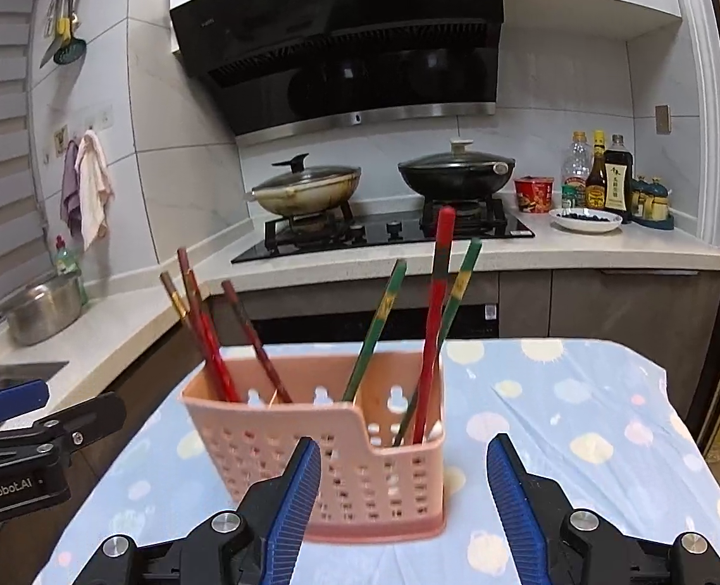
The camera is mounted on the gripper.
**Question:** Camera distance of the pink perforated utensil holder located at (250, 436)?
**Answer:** 24.9 cm

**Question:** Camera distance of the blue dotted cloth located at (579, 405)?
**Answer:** 38.2 cm

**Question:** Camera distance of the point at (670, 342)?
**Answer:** 76.6 cm

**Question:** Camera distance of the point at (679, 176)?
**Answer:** 84.4 cm

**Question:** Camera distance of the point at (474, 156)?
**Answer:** 95.3 cm

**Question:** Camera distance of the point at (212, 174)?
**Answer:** 119.4 cm

